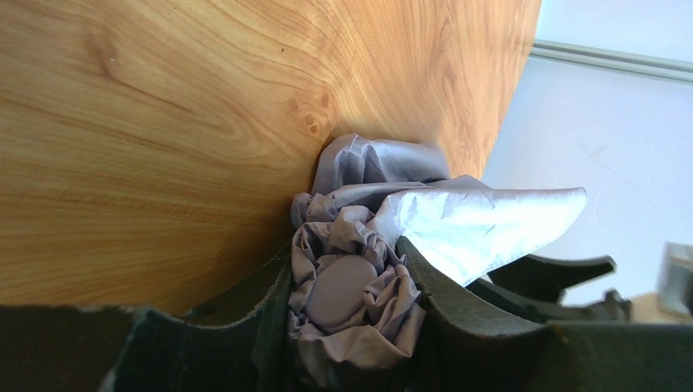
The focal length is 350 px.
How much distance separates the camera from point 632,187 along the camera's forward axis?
0.702m

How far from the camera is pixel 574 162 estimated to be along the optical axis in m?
0.747

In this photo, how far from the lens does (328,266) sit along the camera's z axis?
10.8 centimetres

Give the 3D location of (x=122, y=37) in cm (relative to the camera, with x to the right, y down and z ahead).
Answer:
(-4.3, -3.0, 6.5)

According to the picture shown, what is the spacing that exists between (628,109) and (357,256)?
869 mm

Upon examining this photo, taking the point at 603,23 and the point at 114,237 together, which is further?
the point at 603,23

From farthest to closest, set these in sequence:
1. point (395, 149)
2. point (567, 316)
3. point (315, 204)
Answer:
point (567, 316) > point (395, 149) > point (315, 204)

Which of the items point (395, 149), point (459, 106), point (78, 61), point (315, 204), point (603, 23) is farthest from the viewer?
point (603, 23)

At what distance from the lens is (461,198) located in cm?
14.3

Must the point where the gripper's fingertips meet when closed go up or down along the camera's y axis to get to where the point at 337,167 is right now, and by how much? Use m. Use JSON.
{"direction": "up", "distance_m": 0.030}

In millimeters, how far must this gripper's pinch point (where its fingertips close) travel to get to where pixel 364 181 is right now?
26

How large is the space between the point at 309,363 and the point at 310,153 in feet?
0.250

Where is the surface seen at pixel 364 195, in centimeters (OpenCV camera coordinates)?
(0.4, -0.1, 13.0)

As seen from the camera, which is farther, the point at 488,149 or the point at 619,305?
the point at 488,149

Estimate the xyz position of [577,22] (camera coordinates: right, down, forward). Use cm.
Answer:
(44.2, -34.9, 68.8)

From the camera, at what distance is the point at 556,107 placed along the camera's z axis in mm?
777

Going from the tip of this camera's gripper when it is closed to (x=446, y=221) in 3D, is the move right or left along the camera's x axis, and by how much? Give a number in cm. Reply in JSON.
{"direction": "right", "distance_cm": 4.0}

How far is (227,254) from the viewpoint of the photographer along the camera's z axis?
0.113 metres

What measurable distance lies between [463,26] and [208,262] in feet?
0.806

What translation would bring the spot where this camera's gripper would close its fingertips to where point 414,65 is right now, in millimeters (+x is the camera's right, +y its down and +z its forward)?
(36, -93, 50)

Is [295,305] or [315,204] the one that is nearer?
[295,305]

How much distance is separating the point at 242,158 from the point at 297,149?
2.7cm

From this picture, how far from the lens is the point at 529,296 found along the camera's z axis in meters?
0.325

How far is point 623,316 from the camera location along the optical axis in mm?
240

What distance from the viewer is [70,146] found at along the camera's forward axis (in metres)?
0.064

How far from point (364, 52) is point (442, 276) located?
0.315 ft
